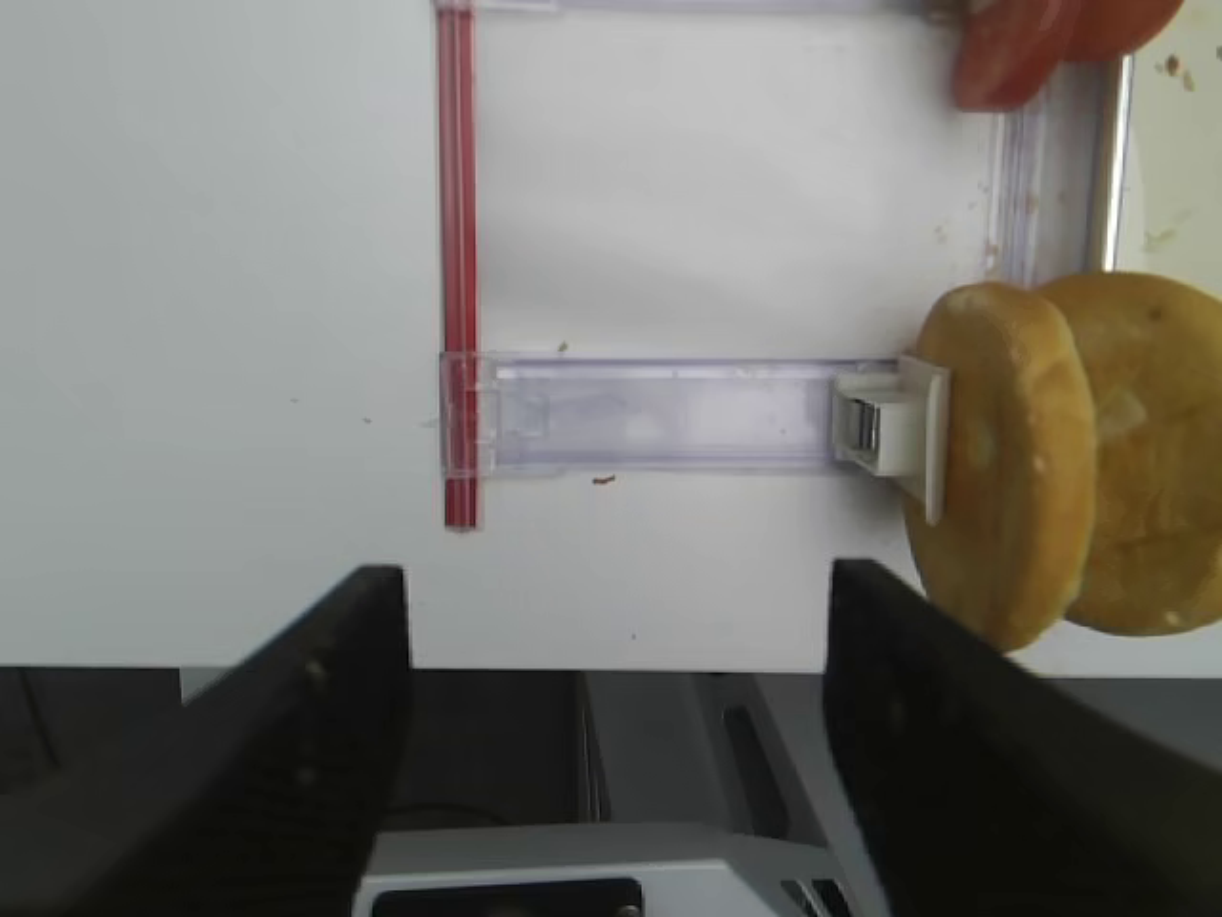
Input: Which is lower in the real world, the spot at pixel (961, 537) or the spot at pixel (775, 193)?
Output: The spot at pixel (775, 193)
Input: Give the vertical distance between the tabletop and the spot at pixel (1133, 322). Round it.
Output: 0.06 metres
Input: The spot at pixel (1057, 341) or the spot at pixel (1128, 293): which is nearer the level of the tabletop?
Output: The spot at pixel (1128, 293)
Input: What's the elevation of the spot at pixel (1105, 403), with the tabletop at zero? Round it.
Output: 0.06 metres
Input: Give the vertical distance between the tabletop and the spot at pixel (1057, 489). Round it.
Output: 0.10 metres
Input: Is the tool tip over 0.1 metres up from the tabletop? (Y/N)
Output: Y
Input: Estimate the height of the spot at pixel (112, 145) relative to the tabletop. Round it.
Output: 0.00 metres
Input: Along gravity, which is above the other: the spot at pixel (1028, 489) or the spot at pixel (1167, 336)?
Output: The spot at pixel (1028, 489)
